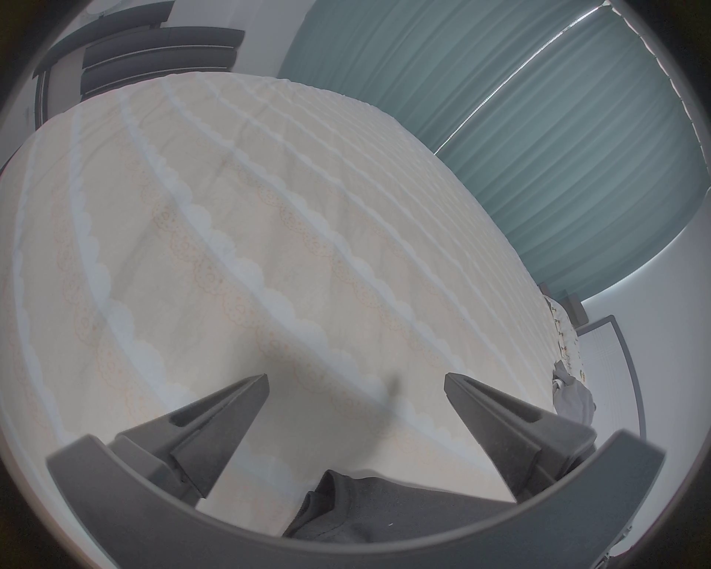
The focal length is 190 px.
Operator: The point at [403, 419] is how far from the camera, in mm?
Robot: 124 millimeters
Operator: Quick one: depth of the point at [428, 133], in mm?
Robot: 1063 millimeters
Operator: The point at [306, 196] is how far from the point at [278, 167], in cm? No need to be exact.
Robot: 5 centimeters
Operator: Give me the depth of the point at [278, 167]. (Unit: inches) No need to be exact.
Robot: 7 inches
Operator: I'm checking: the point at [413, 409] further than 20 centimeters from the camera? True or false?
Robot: false
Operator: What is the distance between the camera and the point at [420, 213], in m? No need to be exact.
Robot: 0.31 meters
